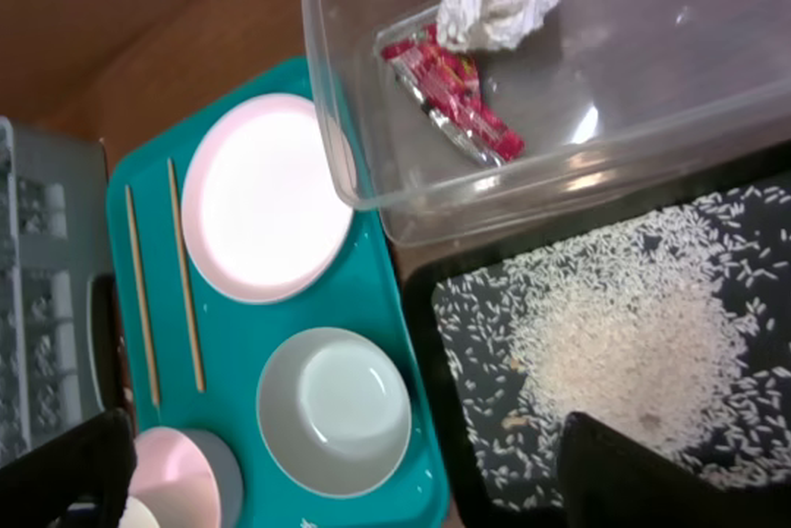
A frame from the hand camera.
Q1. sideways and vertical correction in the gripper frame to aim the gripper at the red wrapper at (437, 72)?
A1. right: 0.066 metres, up: 0.054 metres

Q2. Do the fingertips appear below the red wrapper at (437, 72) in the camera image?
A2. yes

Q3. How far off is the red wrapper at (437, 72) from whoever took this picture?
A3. 0.341 metres

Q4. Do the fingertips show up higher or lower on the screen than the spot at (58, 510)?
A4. higher

